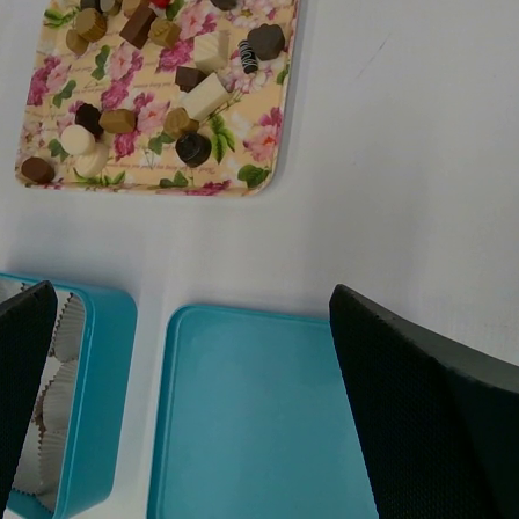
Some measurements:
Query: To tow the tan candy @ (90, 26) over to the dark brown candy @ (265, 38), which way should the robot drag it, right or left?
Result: Right
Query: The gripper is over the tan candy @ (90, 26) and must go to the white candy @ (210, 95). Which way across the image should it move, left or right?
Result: Right
